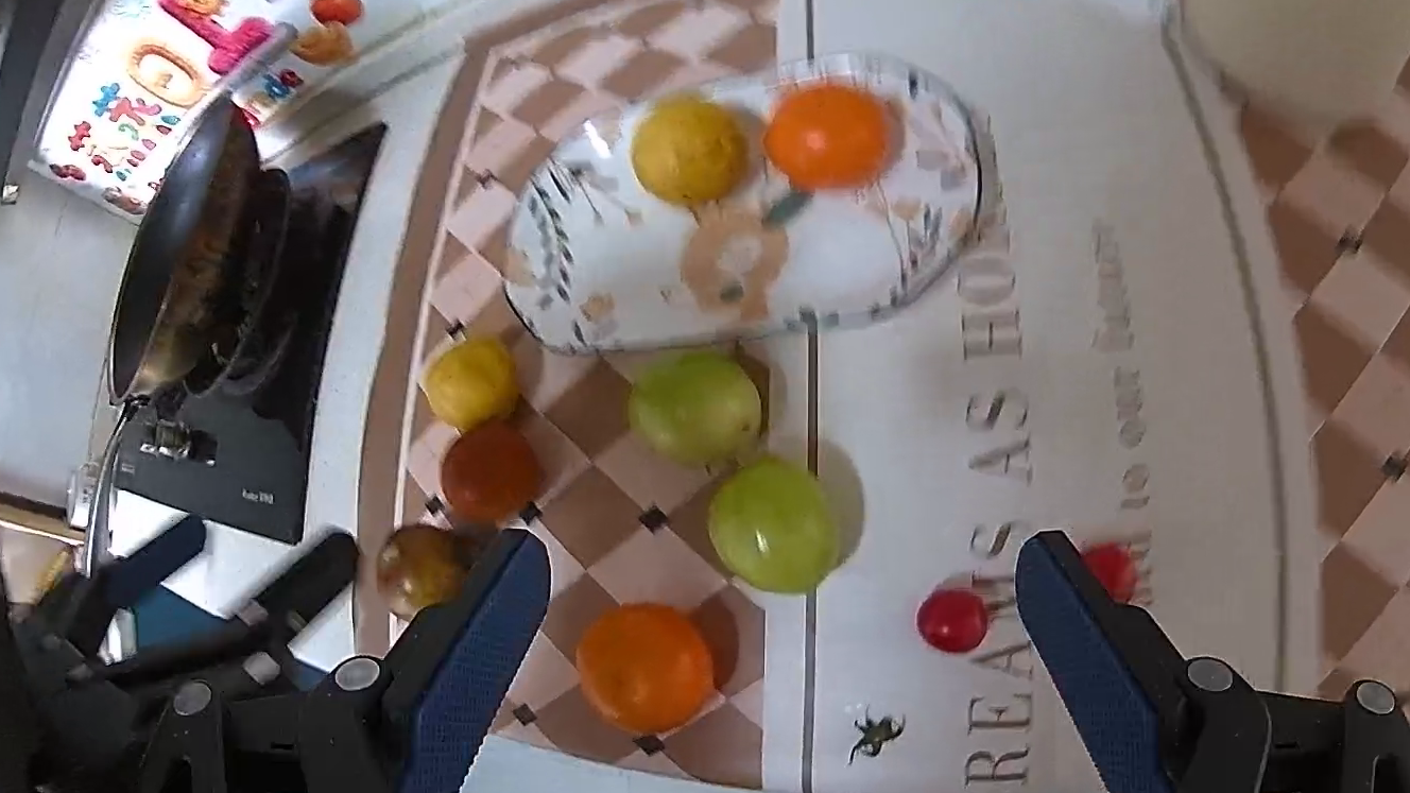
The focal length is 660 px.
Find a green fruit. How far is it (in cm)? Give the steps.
Position in the image: (770, 517)
Opposite edges: (729, 480), (826, 576)
Span in the image = sqrt((826 - 729)^2 + (576 - 480)^2) = 136 px
Actual span ≈ 5.8 cm
Depth = focal length * actual span / span in the image = 660 * 5.8 / 136 = 28.1 cm
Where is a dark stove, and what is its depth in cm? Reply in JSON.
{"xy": [227, 450], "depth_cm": 48.8}
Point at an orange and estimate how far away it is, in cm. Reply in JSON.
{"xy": [646, 666], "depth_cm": 26.1}
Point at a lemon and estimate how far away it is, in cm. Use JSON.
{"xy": [687, 148], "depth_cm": 31.5}
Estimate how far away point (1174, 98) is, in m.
0.305
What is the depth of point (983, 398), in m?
0.297
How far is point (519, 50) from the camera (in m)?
0.490
